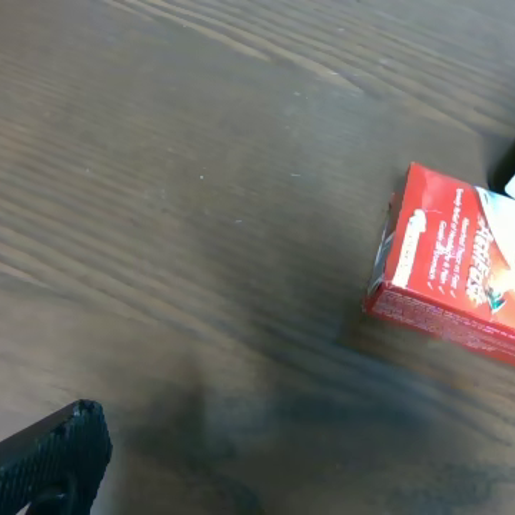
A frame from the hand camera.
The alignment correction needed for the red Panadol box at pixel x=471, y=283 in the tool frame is 6.5 centimetres to the right and 2.3 centimetres down.
